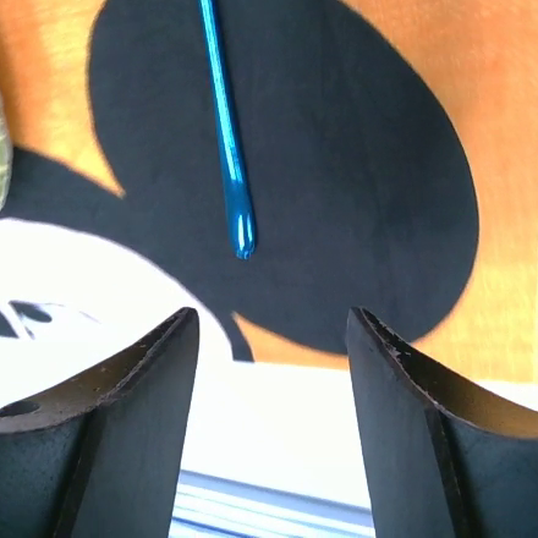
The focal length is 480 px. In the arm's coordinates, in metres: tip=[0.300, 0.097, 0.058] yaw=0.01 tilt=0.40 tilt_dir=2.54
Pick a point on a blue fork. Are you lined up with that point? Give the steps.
Blue fork: pixel (241, 225)
Spot straight below the gripper: (309, 237)
Offset right in the picture ≈ -0.027 m
Offset up in the picture ≈ 0.001 m
Picture right, in the arm's axes = (cos(yaw), sin(yaw)) = (cos(0.01), sin(0.01)) = (1.000, 0.010)
Picture up, in the arm's axes = (-sin(yaw), cos(yaw)) = (-0.010, 1.000)
Move = offset right * picture right + offset up * picture up = -0.027 * (1.000, 0.010) + 0.001 * (-0.010, 1.000) = (-0.027, 0.001) m
New position = tip + move = (0.300, 0.097) + (-0.027, 0.001) = (0.273, 0.098) m
Length of the move = sqrt((-0.027)^2 + 0.001^2) = 0.027 m
Lined up (within 0.02 m)? 0.027 >= 0.02, so no
